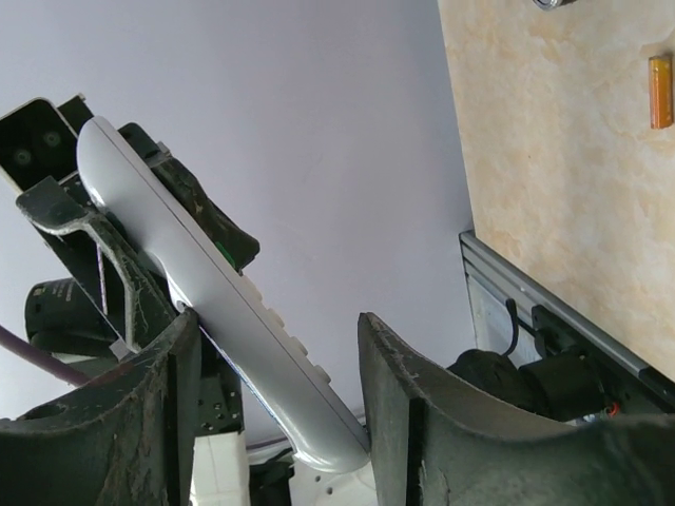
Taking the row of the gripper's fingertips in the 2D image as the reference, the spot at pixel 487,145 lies above it.
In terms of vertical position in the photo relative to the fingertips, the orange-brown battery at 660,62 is further up.
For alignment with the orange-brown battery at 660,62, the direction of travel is right.
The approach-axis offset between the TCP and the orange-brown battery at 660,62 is 18.0 cm.
